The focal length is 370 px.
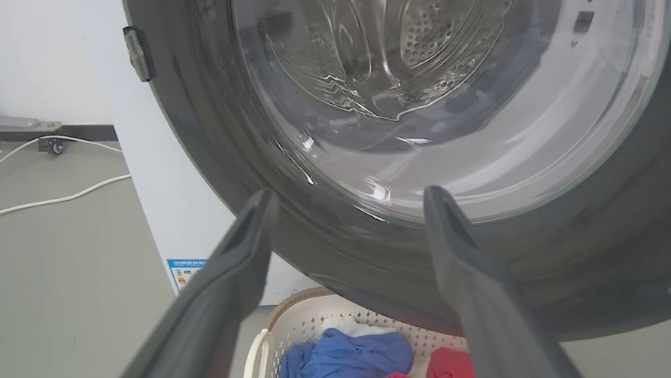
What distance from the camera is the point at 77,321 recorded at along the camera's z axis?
64.1cm

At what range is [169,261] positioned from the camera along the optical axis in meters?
0.550

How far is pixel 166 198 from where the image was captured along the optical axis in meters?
0.477

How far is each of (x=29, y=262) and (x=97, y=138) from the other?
17.95 inches

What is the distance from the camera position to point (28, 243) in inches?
30.88

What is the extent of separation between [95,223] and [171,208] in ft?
1.498

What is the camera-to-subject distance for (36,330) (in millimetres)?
629

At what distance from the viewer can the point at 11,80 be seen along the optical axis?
975 mm

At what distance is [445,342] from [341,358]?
15.5cm

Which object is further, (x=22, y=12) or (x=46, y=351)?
(x=22, y=12)

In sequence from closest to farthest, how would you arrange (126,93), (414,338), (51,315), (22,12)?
(126,93) → (414,338) → (51,315) → (22,12)

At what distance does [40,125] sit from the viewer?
1.032 m

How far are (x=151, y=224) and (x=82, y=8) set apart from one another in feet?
0.876

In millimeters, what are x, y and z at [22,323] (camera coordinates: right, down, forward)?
(-516, 221, 639)

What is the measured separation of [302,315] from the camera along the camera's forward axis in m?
0.500

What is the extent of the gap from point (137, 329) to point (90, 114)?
0.698m

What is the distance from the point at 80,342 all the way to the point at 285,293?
330 millimetres

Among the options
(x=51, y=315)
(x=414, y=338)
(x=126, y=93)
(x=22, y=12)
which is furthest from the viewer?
(x=22, y=12)

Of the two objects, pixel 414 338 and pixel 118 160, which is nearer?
pixel 414 338

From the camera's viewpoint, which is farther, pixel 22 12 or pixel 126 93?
pixel 22 12

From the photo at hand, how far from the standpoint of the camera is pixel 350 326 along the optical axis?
51.2cm

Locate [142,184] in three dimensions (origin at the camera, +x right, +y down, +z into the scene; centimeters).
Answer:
(-23.3, -0.5, 46.5)

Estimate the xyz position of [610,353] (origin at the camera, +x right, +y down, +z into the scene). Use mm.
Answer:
(450, 272, 570)
